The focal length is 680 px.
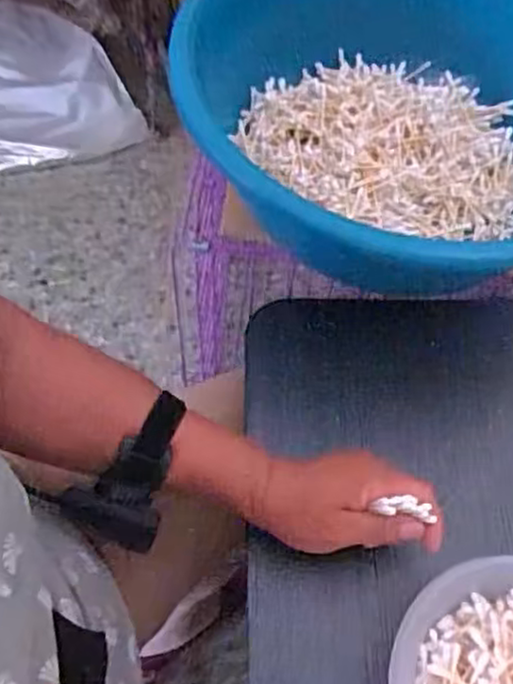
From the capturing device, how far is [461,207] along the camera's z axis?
25.66 inches

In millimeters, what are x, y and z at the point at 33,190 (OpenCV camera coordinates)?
(-412, -280, 1289)

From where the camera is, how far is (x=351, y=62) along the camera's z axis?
72.7 cm

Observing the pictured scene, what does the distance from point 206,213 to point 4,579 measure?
1.013 metres

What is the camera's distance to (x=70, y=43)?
1.345 meters

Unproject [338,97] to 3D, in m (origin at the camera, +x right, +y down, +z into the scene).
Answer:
(0.079, -0.234, 0.666)

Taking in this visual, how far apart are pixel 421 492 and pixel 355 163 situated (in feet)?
1.051

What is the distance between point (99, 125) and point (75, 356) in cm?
97.2

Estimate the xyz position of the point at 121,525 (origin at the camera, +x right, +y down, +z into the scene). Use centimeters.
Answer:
(-9.8, 13.4, 49.2)

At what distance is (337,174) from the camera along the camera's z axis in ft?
2.038

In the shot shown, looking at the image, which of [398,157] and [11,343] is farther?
[398,157]

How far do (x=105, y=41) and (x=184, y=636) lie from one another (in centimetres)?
113.1

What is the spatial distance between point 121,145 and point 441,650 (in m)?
1.118

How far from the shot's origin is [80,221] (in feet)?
4.099

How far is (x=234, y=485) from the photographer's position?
47.1 cm

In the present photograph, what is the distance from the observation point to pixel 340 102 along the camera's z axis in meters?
0.664

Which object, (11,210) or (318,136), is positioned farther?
(11,210)

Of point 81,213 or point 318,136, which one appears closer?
point 318,136

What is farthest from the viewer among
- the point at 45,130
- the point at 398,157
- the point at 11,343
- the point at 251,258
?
the point at 45,130

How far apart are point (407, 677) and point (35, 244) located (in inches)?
40.34

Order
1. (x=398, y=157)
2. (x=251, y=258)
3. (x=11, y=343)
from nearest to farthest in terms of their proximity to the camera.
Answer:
(x=11, y=343) → (x=398, y=157) → (x=251, y=258)

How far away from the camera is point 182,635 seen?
2.733ft

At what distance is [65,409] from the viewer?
44.7cm
